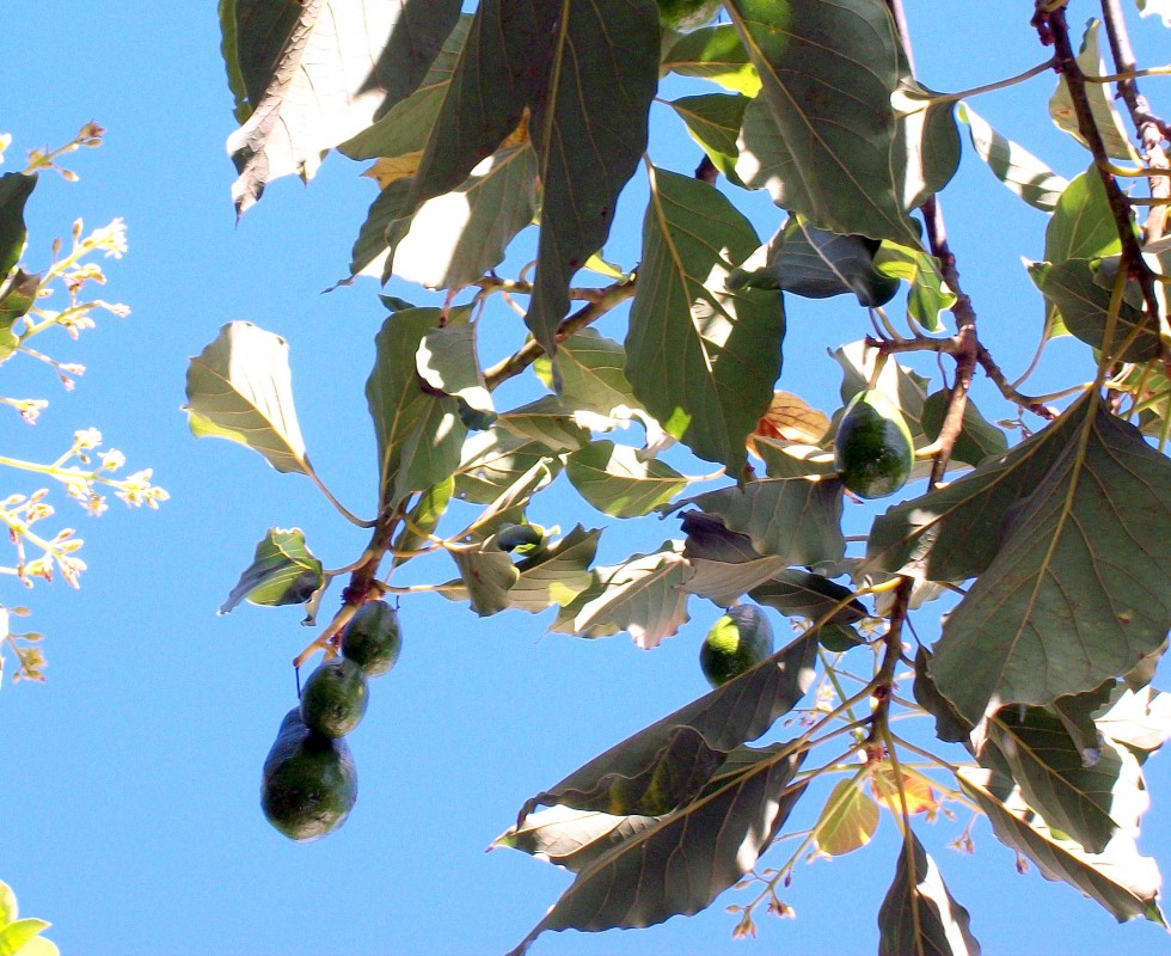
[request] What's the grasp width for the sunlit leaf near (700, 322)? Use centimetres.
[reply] 8.3 centimetres.
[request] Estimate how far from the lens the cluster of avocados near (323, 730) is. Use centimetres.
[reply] 104.0 centimetres.
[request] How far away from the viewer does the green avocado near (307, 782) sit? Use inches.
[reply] 40.6 inches.
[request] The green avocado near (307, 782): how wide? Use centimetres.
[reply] 5.9 centimetres.
